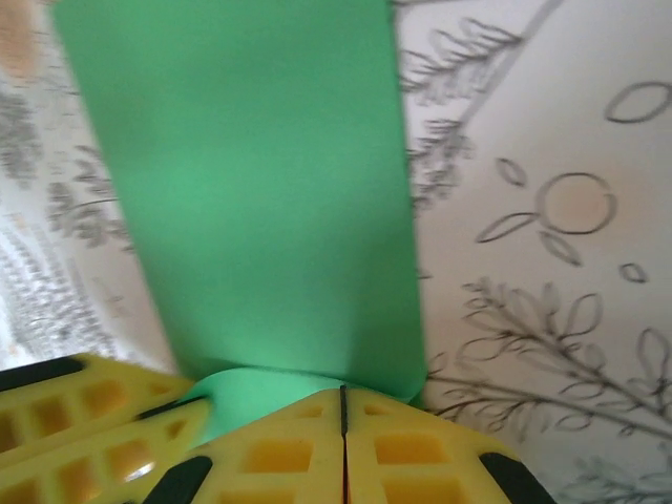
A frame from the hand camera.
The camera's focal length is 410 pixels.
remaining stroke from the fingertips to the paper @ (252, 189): 0.7 in
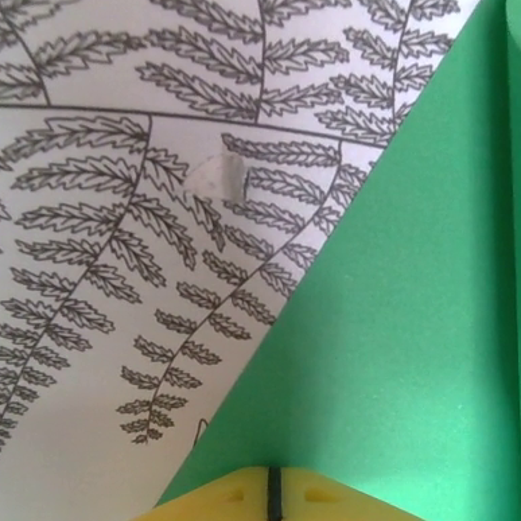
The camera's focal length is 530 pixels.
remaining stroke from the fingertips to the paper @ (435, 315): 0.2 in
